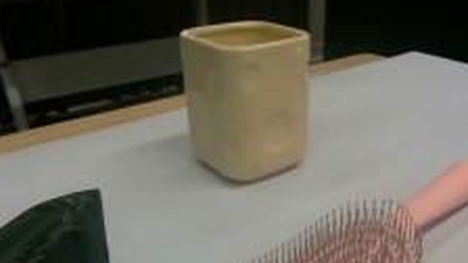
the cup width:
0.098 m.
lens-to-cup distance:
0.311 m.
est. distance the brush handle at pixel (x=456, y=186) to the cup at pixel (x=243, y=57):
0.174 m.
